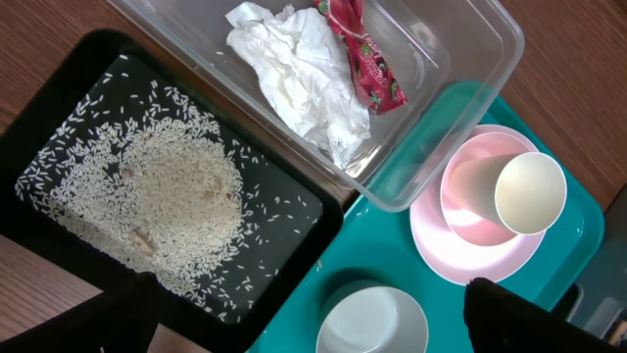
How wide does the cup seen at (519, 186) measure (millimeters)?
66 millimeters.
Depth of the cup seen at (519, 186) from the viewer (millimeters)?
305 millimeters.
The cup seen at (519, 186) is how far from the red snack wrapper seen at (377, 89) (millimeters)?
167 millimeters.
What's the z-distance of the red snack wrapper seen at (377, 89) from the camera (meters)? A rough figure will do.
0.29 meters.
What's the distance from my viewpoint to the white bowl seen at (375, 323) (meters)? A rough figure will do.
0.37 meters.
